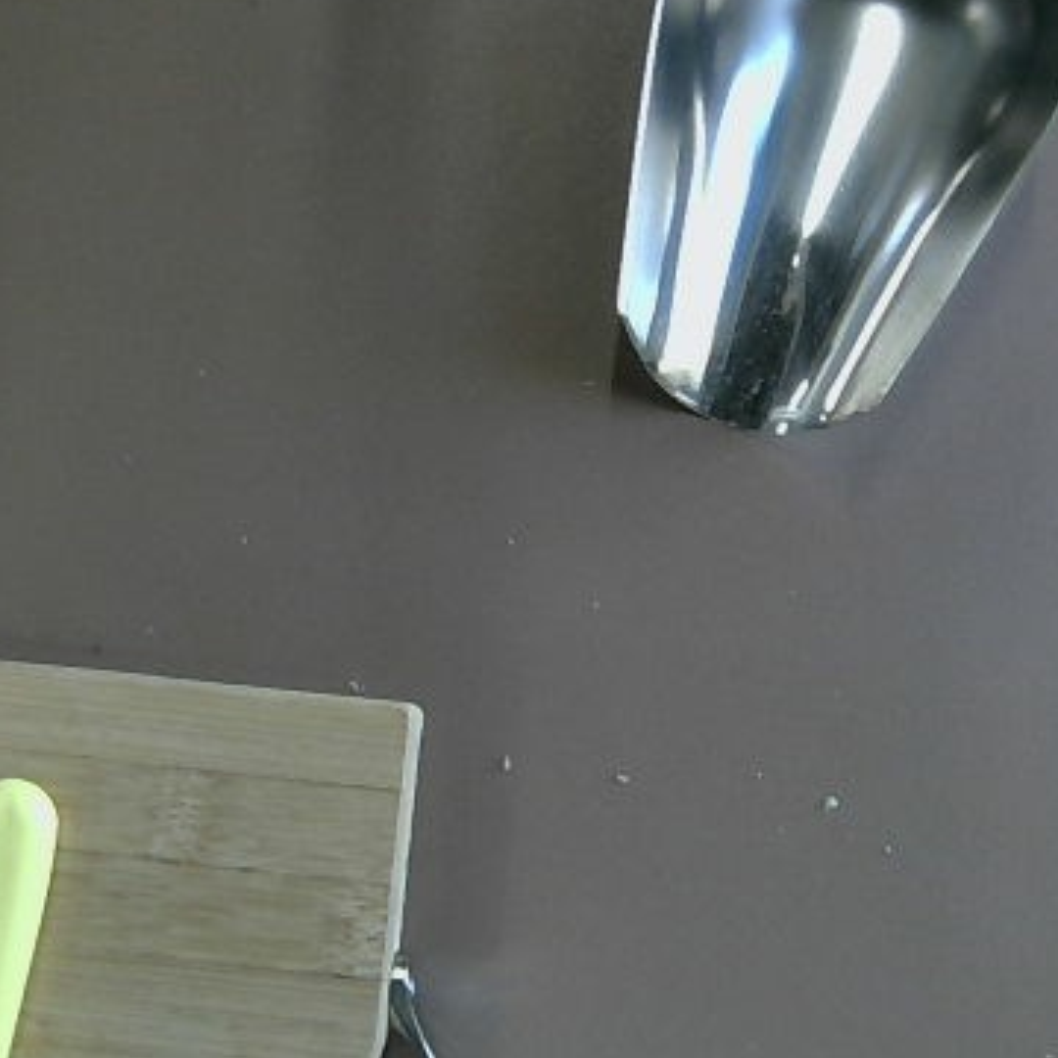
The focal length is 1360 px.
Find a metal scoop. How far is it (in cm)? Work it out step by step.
Position in the image: (865, 48)
Endpoints: (642, 123), (1018, 170)
Apparent size = √((1018 - 642)² + (170 - 123)²) = 379 px
Real size ≈ 9.0 cm
Depth = focal length · real size / apparent size = 1360 · 9.0 / 379 = 32.3 cm
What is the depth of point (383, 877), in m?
0.322
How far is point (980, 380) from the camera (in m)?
0.341
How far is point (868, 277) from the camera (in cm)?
32.6
